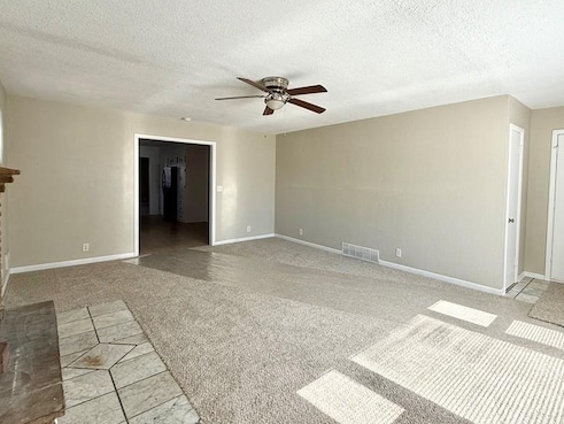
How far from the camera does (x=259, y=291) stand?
12.8 ft

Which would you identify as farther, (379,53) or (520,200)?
(520,200)

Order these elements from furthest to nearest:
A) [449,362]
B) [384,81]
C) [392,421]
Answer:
[384,81], [449,362], [392,421]

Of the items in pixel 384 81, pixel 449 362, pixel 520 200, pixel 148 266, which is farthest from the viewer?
pixel 148 266

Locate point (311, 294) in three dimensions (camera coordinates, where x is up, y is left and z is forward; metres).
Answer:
(-0.98, -0.39, 3.75)

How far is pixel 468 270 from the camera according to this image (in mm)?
3816

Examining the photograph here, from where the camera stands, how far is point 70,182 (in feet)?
16.4

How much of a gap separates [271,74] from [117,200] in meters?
3.73

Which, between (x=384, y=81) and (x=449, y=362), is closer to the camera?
(x=449, y=362)

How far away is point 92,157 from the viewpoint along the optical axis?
512 cm

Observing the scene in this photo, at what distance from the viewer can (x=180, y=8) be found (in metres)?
1.93

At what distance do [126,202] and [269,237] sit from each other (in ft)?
9.79

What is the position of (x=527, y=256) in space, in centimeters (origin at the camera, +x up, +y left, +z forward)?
(-65, -359, 411)

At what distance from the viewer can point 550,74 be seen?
2.56m

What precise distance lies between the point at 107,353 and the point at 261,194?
190 inches

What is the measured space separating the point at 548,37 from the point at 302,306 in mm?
3203

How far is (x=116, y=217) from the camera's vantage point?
17.7 feet

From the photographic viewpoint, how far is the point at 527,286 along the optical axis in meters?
3.76

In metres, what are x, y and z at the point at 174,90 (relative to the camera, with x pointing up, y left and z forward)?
(1.49, 1.28, 3.77)

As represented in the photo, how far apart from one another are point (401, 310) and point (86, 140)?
5.14m

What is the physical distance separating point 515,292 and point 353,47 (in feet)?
11.7

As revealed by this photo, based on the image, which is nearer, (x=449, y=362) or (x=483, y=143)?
(x=449, y=362)

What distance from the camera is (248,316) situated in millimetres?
3196
